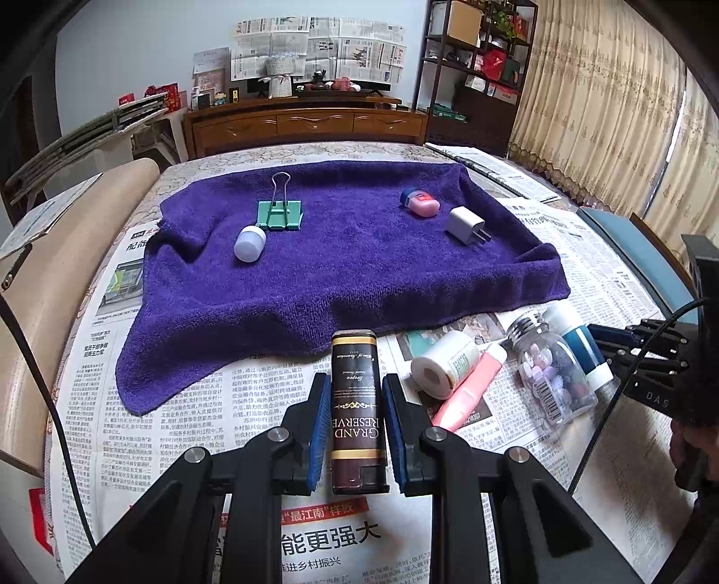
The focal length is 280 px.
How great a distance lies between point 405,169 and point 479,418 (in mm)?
291

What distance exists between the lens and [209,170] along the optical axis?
0.359 meters

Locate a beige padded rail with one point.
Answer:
[41,306]

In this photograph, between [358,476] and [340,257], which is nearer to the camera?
[358,476]

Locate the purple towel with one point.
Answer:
(342, 279)

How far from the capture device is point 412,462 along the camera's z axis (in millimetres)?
70

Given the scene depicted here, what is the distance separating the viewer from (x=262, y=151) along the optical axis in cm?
41.9

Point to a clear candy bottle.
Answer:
(553, 378)

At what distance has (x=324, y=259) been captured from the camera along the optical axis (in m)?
0.216

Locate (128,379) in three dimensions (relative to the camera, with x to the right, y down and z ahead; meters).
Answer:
(-0.138, 0.041, 0.123)

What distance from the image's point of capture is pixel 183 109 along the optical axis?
1.286 meters

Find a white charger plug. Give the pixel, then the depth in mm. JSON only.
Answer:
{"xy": [468, 225], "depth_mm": 236}

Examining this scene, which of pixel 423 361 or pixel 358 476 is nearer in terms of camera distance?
pixel 358 476

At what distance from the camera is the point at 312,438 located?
80 millimetres

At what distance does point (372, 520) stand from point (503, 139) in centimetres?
305.6

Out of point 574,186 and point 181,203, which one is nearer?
point 181,203

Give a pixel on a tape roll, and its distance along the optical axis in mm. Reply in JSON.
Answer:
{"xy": [443, 369], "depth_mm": 133}

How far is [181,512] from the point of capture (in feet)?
0.141

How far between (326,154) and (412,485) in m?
0.473

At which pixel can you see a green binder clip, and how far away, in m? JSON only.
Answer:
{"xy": [280, 214], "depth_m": 0.236}

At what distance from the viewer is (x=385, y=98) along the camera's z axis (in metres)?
1.589

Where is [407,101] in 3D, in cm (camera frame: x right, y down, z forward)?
(46.6, -188.3, 189.7)

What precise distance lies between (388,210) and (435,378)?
0.198 m
